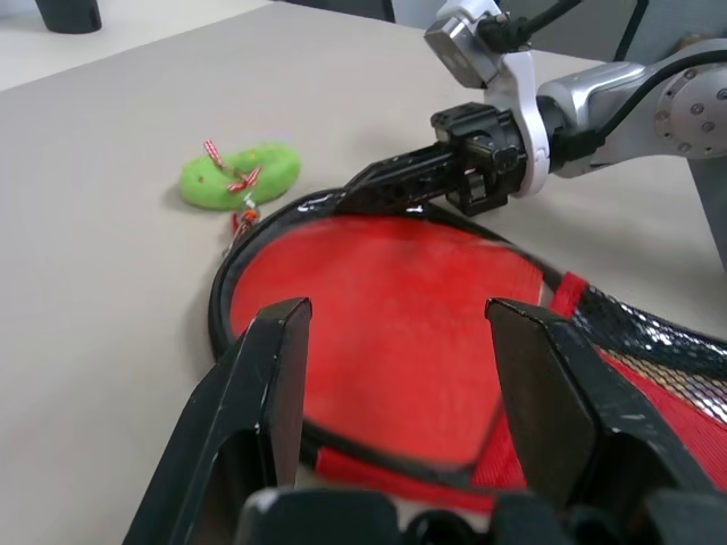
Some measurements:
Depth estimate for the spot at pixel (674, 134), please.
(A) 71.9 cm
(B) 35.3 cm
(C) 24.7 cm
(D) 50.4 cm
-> C
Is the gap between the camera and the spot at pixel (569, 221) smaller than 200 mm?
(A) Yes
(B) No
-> B
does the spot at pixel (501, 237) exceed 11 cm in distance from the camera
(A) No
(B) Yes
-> B
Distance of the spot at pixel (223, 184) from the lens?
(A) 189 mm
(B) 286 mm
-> B
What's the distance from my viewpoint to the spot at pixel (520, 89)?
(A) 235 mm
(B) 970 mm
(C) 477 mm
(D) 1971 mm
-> A
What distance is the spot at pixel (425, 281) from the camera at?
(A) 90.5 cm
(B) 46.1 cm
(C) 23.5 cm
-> C
